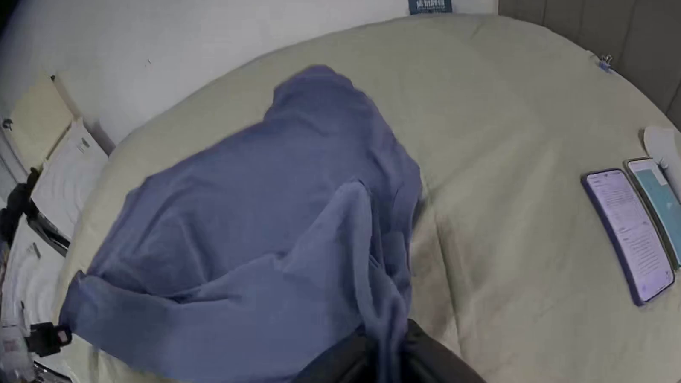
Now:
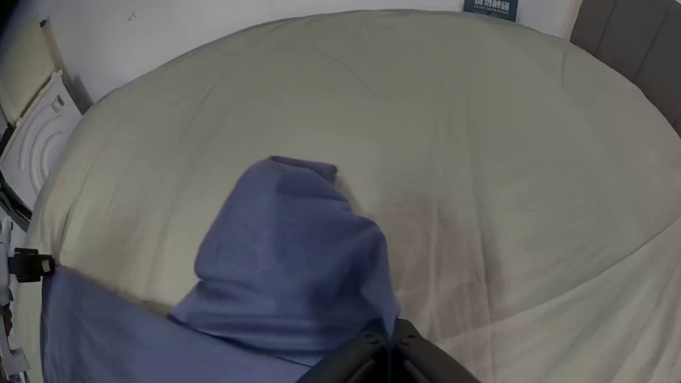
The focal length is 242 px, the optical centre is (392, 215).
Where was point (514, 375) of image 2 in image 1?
[426, 142]
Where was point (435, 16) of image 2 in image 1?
[386, 25]
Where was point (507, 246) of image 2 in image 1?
[416, 104]
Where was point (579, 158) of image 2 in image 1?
[467, 70]
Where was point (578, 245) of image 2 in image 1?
[459, 98]
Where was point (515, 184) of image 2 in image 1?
[421, 86]
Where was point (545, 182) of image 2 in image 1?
[440, 82]
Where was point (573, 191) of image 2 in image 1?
[458, 82]
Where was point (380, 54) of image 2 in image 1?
[350, 55]
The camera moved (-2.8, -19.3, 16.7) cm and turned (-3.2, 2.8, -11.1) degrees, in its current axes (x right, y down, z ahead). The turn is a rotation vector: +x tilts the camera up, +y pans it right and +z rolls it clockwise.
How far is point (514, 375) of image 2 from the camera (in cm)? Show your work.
In image 1: (426, 142)
Lens distortion: too large to triangulate
Depth by eye ≈ 11.3 cm
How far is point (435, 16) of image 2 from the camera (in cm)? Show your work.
In image 1: (386, 25)
Lens distortion: too large to triangulate
Depth by eye ≈ 46.0 cm
